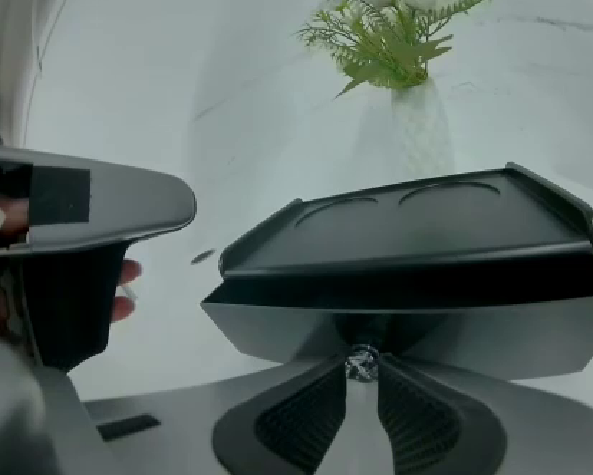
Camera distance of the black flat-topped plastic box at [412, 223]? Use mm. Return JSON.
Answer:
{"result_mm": 121}
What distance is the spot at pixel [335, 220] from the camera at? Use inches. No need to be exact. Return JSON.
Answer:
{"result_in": 7}
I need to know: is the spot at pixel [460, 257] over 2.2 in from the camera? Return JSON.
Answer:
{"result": true}
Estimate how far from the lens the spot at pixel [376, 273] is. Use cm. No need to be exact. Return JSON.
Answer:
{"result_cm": 11}
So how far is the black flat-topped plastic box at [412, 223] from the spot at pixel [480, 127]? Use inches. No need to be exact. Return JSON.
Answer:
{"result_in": 13}
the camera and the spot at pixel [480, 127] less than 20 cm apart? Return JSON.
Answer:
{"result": false}
